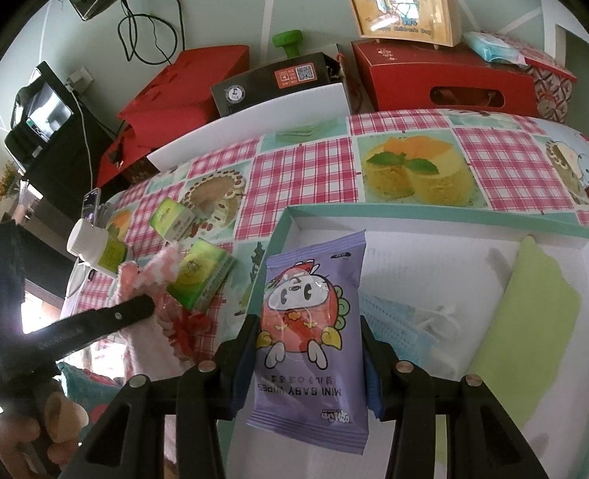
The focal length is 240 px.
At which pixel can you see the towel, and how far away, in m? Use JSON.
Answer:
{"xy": [153, 275], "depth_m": 0.169}

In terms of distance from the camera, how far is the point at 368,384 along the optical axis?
0.076 meters

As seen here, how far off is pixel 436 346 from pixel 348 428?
3.44 inches

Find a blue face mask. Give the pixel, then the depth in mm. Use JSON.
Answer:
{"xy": [393, 322], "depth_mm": 121}

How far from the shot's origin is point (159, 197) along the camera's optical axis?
1.131 feet

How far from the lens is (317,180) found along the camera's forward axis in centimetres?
23.8

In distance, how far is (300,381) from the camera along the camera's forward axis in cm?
8.4

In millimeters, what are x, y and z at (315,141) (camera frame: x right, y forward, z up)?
(24, 272, 118)

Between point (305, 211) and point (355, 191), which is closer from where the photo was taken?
point (305, 211)

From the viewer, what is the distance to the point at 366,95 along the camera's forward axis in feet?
1.421

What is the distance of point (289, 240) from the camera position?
195mm

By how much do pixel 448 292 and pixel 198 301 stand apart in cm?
19.7

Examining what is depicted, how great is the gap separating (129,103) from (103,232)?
313mm

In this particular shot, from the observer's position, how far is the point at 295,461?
0.110 meters

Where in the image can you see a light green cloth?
(530, 318)

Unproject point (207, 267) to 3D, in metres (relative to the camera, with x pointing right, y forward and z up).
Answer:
(-0.076, 0.200, -0.023)

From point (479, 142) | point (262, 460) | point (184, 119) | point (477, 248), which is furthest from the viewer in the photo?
point (184, 119)

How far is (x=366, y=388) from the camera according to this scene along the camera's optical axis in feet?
0.252

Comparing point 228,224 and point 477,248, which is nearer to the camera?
point 477,248

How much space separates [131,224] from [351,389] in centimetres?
42.1
